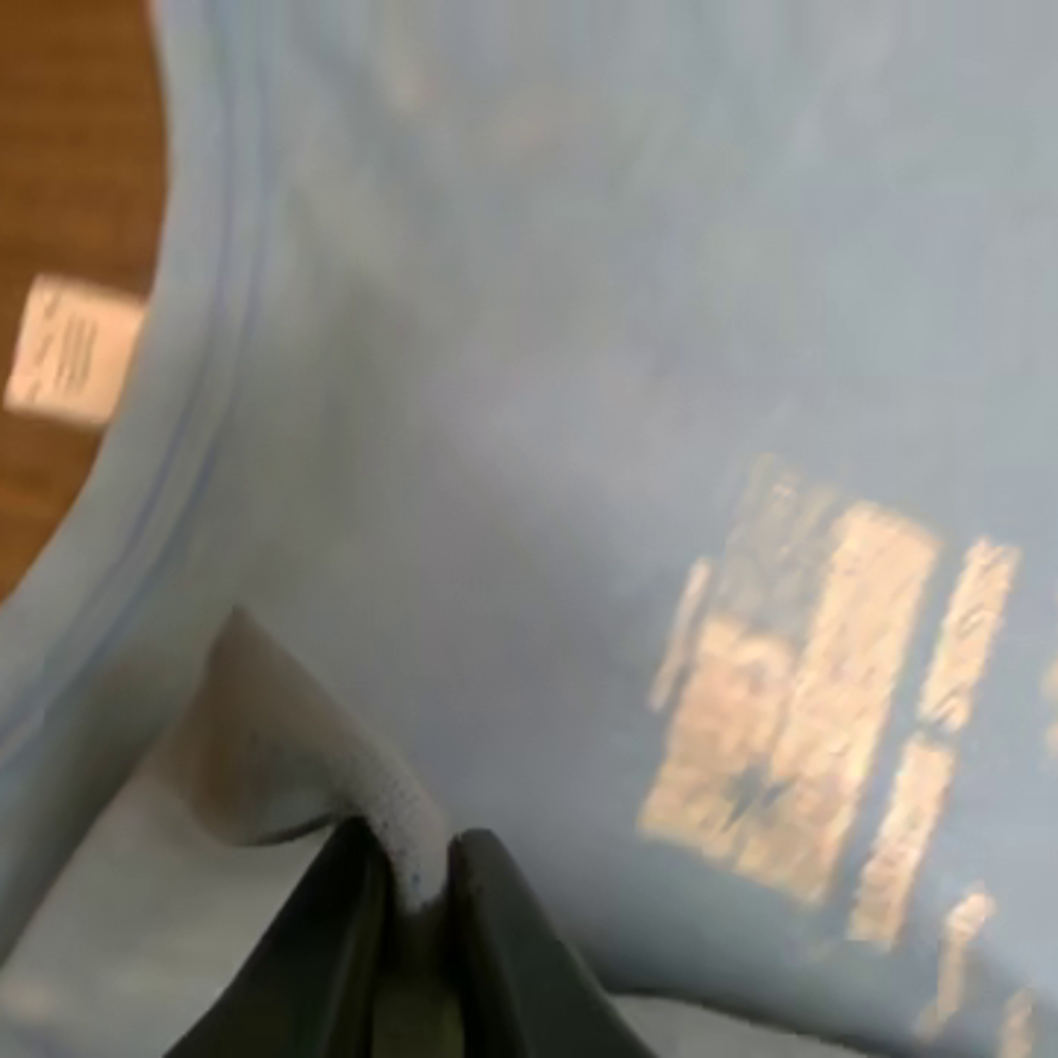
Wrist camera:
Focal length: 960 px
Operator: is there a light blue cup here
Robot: no
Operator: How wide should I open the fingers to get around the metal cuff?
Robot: The camera can't see the metal cuff from here.
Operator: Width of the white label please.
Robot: 2.3 centimetres wide.
